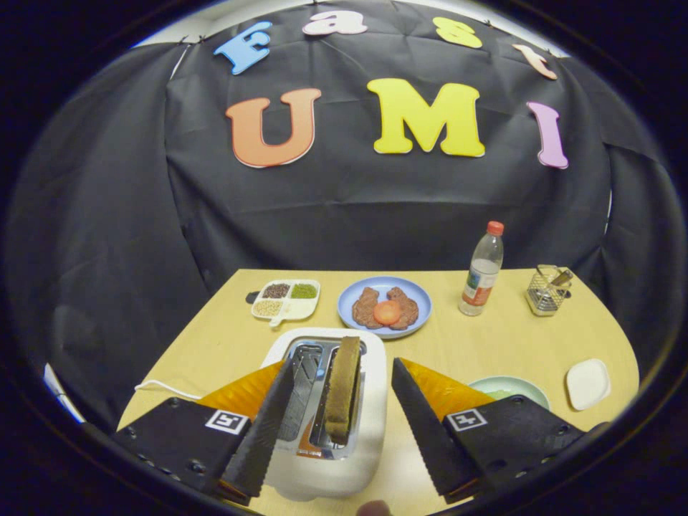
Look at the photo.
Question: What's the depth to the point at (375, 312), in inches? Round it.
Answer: 18 inches

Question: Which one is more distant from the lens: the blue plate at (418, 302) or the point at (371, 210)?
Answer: The point at (371, 210)

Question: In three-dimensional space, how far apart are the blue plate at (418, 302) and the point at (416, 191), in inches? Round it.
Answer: 16 inches

